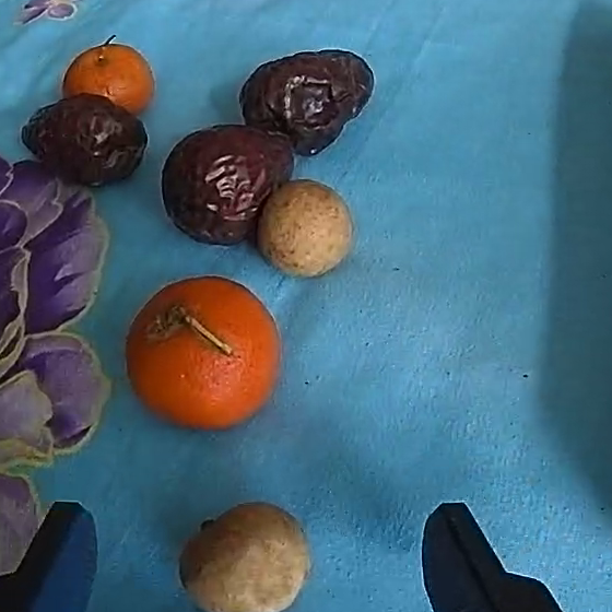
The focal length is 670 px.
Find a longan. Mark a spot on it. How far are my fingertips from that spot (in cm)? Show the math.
Where the fingertips would meet: at (259, 528), depth ≈ 12.9 cm
Longan: at (245, 561), depth ≈ 11.7 cm
Ahead = object depth − fingertip depth = 11.7 − 12.9 = -1.2 cm
Right of the fingertips ≈ -0.3 cm
Down from the fingertips ≈ 0.3 cm
Distance = √(ahead² + right² + down²) = √((-1.2)² + (-0.3)² + 0.3²) = 1.3 cm
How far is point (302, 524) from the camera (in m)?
0.14
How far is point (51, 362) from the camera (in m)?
0.17
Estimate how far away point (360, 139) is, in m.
0.21
